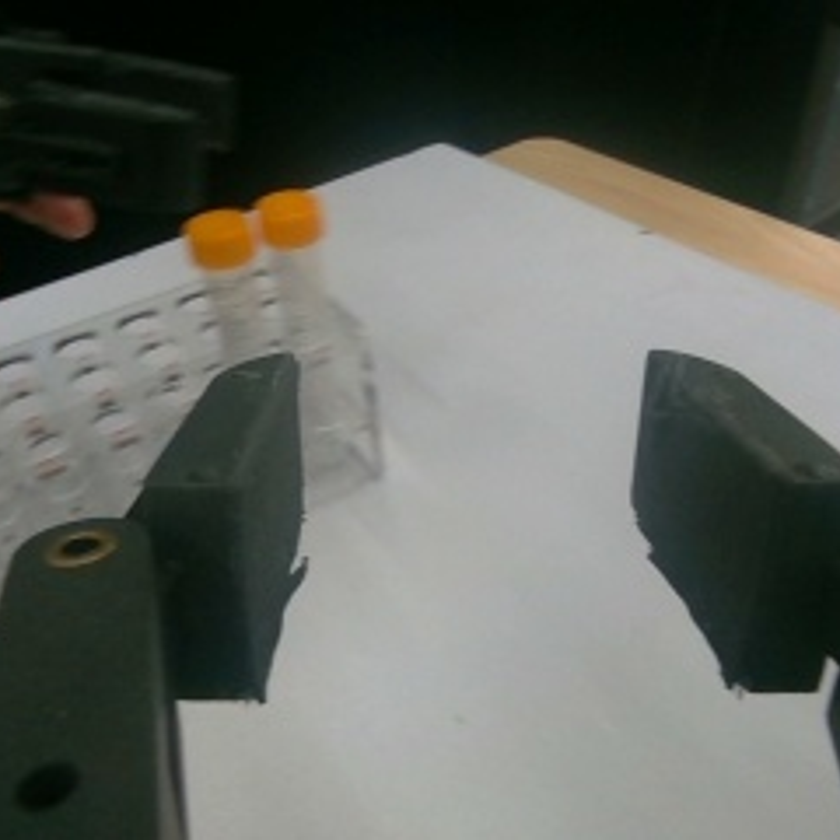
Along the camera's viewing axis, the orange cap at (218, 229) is 0.23 m out.
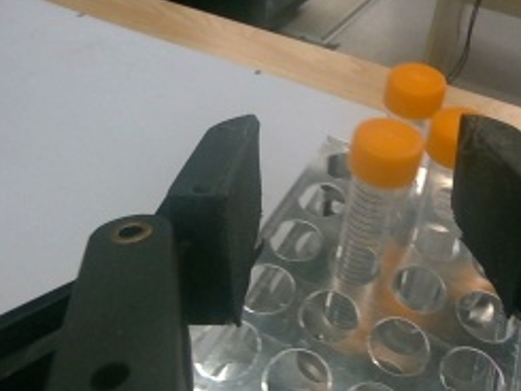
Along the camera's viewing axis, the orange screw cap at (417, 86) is 0.16 m out.
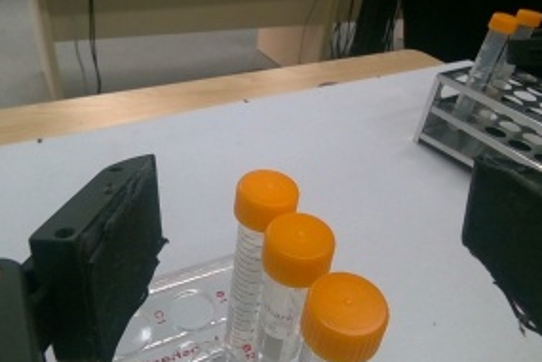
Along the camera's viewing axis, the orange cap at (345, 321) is 0.10 m out.
